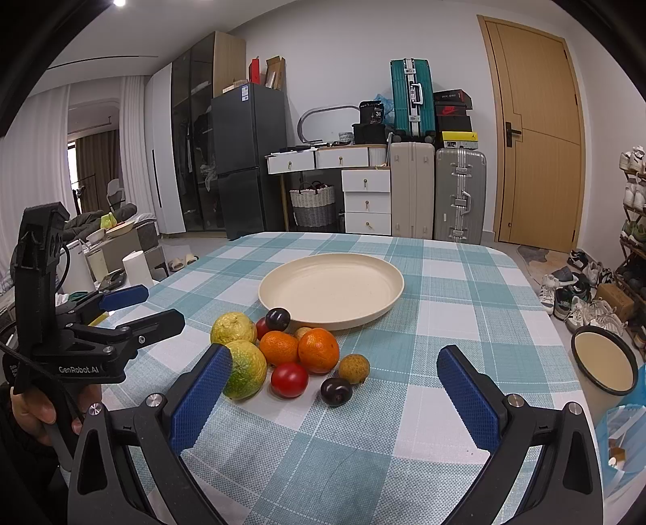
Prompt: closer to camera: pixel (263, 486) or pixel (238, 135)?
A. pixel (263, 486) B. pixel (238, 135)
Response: A

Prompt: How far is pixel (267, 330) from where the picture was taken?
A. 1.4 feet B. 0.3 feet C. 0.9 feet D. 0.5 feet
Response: C

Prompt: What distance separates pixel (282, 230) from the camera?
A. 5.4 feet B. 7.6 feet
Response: B

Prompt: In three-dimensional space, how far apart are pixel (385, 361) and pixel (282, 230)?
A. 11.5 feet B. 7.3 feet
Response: B

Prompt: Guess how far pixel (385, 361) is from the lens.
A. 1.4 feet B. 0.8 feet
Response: B

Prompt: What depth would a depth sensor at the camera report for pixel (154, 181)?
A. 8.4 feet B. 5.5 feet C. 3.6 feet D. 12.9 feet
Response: A

